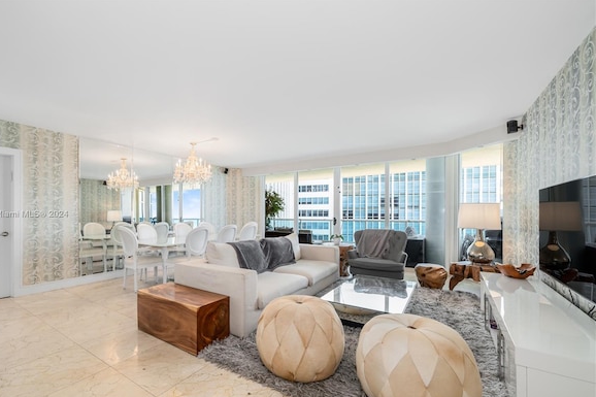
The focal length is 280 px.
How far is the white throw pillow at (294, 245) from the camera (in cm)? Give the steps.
Edges: (288, 234), (300, 258)
Physical size ≈ 38.8 cm
Size in pixels = √((300 − 288)² + (258 − 234)²) = 27 px
Depth = focal length × physical size ÷ size in pixels = 280 × 38.8 ÷ 27 = 402.4 cm
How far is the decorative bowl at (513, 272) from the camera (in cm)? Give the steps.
Edges: (497, 269), (536, 269)
Physical size ≈ 35.9 cm
Size in pixels = 536 − 497 = 39 px
Depth = focal length × physical size ÷ size in pixels = 280 × 35.9 ÷ 39 = 257.7 cm
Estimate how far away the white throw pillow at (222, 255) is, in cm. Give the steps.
Edges: (204, 254), (238, 259)
Physical size ≈ 36.8 cm
Size in pixels = √((238 − 204)² + (259 − 254)²) = 34 px
Depth = focal length × physical size ÷ size in pixels = 280 × 36.8 ÷ 34 = 303.1 cm
